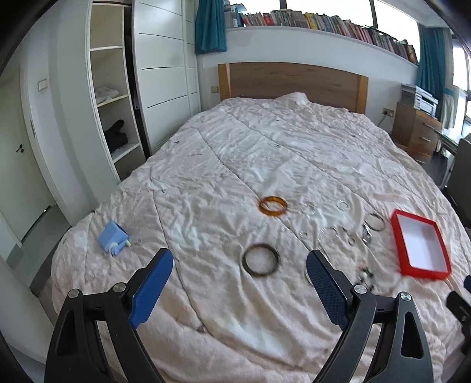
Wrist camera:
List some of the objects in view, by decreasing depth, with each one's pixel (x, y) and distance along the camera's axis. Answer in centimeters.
- amber bangle: [263, 209]; 46.7 cm
- silver ring: [342, 205]; 46.2 cm

